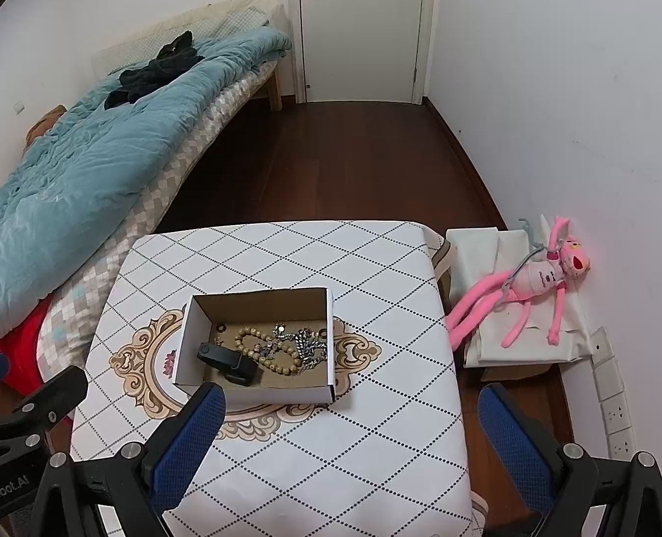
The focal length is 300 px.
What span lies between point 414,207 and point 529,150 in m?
0.548

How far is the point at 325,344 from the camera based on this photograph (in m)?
0.374

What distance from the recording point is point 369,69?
5.913 ft

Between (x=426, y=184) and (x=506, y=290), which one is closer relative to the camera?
(x=506, y=290)

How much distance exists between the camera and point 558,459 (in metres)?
0.052

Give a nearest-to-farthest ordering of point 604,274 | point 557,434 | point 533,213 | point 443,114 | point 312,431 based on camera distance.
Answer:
point 312,431, point 604,274, point 557,434, point 533,213, point 443,114

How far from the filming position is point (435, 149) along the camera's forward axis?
5.100 ft

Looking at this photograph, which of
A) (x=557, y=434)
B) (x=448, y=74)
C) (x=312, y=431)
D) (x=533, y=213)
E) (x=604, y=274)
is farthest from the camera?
(x=448, y=74)

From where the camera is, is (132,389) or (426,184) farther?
(426,184)

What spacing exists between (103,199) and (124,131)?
0.769 ft

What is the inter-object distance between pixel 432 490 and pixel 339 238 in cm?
39.2

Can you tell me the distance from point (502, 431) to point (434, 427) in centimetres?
26.8

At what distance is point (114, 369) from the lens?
14.18 inches

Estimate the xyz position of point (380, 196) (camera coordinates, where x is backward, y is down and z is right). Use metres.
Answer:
(-1.279, -0.312, 0.210)

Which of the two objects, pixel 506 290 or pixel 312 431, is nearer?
pixel 312 431

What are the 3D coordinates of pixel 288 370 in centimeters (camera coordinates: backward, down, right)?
(-35.2, 12.3, -5.2)

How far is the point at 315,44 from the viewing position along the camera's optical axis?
64.97 inches

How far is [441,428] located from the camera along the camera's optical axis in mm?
300

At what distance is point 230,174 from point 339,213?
0.647 meters

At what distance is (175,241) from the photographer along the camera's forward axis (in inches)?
20.42

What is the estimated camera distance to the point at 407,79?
1.837m

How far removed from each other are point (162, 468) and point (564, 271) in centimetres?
82.0

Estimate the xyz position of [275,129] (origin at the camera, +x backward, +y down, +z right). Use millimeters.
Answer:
(-1757, -881, -359)
